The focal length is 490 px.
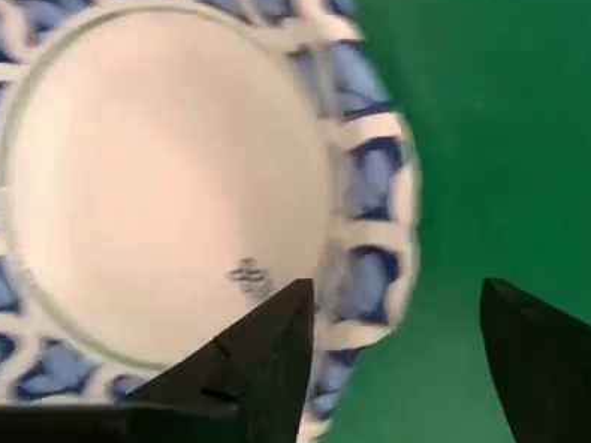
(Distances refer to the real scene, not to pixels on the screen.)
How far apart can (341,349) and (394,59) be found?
0.097m

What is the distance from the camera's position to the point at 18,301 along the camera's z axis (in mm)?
196

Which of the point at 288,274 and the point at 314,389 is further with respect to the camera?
the point at 288,274

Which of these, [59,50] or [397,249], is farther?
[59,50]

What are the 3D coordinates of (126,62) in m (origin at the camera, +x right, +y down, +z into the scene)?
(-0.059, -0.056, 0.181)

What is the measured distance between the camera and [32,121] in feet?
0.635

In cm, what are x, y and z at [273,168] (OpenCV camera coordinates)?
(-0.7, -1.8, 17.1)

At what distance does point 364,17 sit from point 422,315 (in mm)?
104

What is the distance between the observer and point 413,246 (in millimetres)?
120

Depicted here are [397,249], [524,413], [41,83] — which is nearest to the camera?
[524,413]

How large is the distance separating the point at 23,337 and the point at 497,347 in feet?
0.557

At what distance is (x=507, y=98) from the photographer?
0.150 meters

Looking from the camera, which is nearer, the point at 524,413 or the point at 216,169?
the point at 524,413

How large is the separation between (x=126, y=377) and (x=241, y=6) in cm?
13.6

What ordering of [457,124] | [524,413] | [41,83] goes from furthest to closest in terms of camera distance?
[41,83] → [457,124] → [524,413]

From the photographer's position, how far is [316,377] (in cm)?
13.0

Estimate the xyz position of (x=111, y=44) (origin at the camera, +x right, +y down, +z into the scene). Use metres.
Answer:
(-0.063, -0.062, 0.181)

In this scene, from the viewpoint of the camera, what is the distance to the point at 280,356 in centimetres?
7.5

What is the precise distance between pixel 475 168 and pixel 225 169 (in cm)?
8.7

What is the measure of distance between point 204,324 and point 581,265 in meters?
0.134

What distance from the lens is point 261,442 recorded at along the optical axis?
66 millimetres

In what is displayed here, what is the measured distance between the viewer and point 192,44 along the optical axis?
17.2 centimetres

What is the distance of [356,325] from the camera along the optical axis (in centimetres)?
12.5
